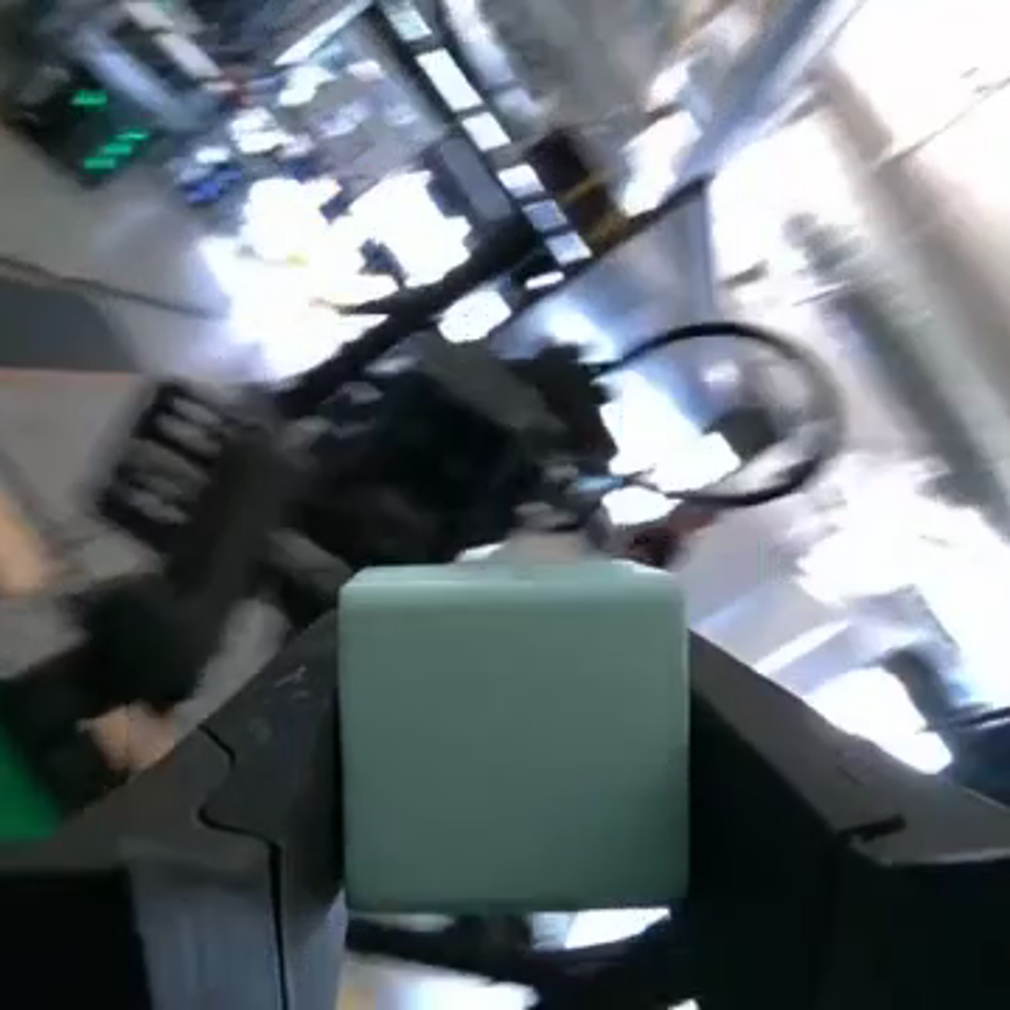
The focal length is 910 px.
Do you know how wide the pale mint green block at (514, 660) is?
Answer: About 3.1 cm.
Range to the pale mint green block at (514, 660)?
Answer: 7.8 cm from the camera.
